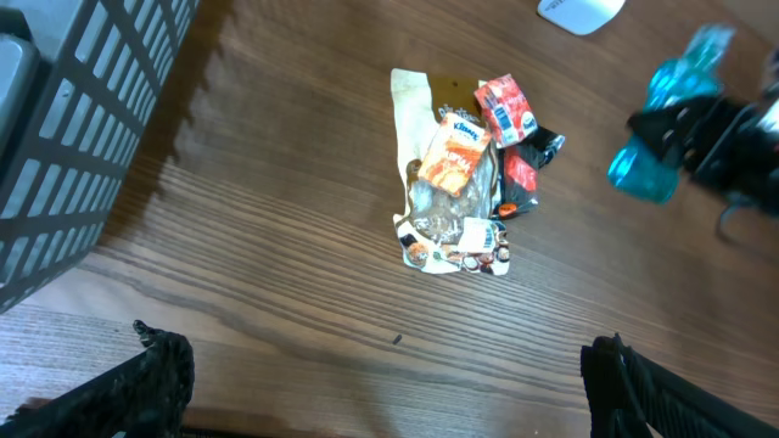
Q1. If you subtract the horizontal image position of the packet seen at (506, 113) from that of the bottle seen at (685, 79), measured from the left edge, is the result positive?
A1. Yes.

Q2. Would the bottle seen at (685, 79) appear on the left or right if this photo were shown mirrored?
A2. Left.

